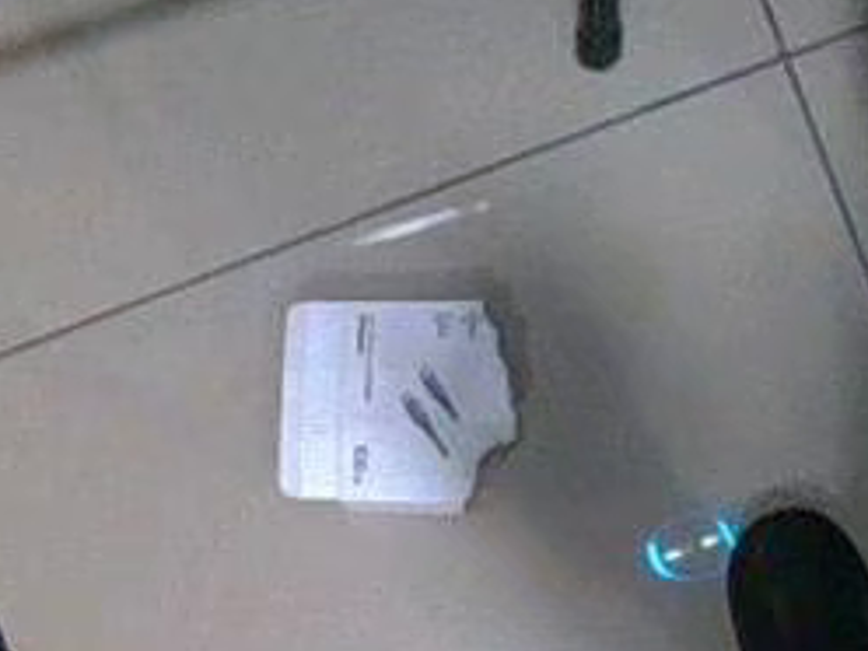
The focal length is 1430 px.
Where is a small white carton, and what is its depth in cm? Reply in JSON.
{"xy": [390, 404], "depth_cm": 68.5}
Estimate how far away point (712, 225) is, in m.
0.685
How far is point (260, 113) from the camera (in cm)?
71.8
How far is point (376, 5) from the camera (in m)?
0.710
